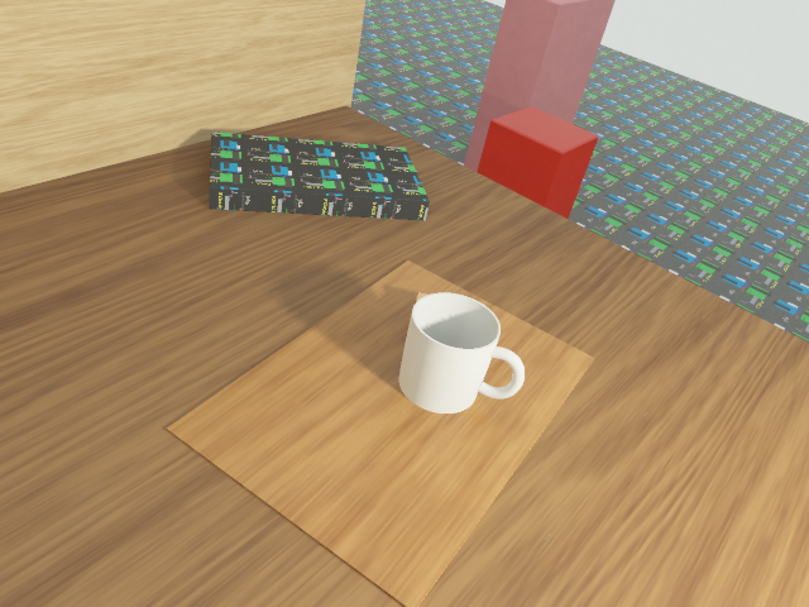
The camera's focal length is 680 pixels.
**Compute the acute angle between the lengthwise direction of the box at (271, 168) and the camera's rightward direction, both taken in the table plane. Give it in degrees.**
approximately 12°

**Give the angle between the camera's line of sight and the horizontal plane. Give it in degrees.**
approximately 36°

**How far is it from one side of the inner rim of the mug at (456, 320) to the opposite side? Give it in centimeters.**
approximately 7.2 centimeters

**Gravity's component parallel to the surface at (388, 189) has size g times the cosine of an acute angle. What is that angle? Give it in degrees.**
approximately 90°

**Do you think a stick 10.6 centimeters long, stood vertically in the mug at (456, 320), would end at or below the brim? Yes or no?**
no

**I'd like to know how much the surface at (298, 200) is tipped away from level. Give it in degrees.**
approximately 89°

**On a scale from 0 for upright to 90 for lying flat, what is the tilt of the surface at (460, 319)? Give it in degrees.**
approximately 1°

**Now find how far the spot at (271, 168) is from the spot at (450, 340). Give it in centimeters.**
approximately 34.6 centimeters

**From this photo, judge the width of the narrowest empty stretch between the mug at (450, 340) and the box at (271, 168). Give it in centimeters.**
approximately 25.3 centimeters

